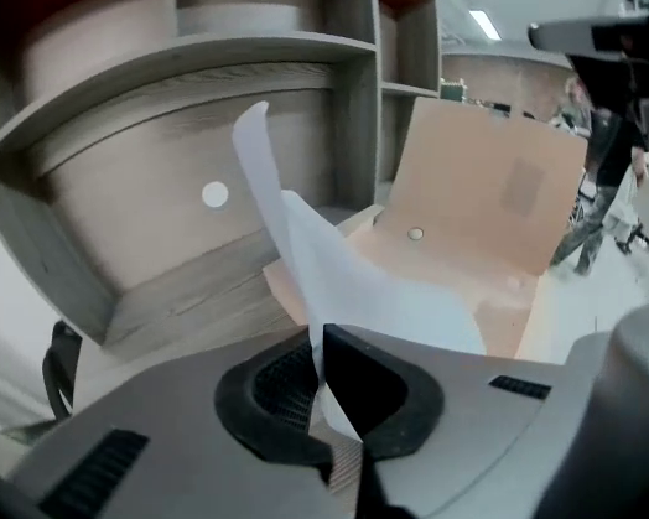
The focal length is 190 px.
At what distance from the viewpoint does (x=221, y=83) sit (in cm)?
19.9

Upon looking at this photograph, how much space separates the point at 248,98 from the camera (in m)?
0.249

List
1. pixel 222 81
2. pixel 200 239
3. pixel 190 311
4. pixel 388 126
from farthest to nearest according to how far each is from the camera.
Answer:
pixel 388 126 → pixel 200 239 → pixel 190 311 → pixel 222 81

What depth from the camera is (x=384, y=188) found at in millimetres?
498

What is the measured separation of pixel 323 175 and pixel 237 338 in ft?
1.328

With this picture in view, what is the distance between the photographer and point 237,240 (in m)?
0.414

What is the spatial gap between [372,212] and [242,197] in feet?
0.885

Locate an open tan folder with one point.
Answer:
(482, 198)

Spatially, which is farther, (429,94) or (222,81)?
(429,94)

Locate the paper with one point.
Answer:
(315, 259)

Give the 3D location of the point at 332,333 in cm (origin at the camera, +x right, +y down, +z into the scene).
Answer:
(0.4, 4.0, 9.8)

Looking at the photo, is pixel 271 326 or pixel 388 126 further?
pixel 388 126

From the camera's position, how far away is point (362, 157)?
35.8 centimetres

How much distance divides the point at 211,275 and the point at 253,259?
9.3cm

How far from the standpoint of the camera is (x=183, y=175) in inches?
10.57

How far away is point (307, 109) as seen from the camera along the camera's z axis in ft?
1.055

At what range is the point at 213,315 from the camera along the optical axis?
11.14 inches

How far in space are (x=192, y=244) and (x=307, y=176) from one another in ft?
1.010

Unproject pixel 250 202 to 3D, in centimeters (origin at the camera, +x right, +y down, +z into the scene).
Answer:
(-16.2, -12.3, 38.0)
